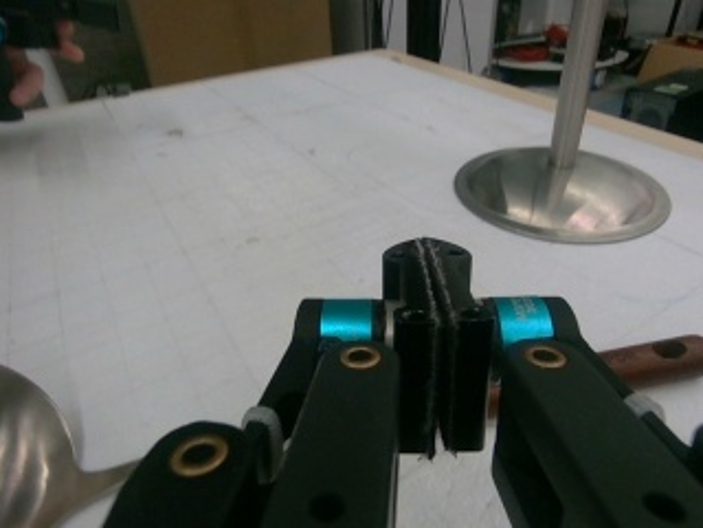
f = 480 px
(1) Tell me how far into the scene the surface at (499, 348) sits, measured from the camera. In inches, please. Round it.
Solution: Somewhere near 3 inches.
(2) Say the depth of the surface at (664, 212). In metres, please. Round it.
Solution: I'd estimate 0.30 metres.
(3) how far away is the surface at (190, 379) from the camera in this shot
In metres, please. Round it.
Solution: I'd estimate 0.22 metres.
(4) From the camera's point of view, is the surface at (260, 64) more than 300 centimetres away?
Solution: no
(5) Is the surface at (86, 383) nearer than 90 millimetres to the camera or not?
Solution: no
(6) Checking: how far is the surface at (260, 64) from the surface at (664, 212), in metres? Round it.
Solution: Around 1.95 metres.
